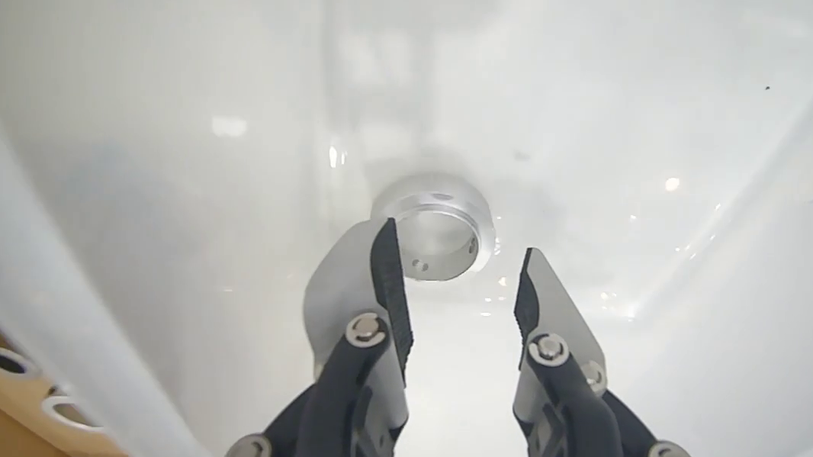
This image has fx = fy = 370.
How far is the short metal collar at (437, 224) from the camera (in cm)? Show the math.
Physical span ≈ 4.6 cm
Endpoints: (408, 175), (465, 271)
Apparent span = √((465 - 408)² + (271 - 175)²) = 112 px
Distance from the camera = focal length × physical span / apparent span = 370 × 4.6 / 112 = 15.2 cm
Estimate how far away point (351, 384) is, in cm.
7.8
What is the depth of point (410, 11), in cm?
9.9
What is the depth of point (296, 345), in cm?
19.5
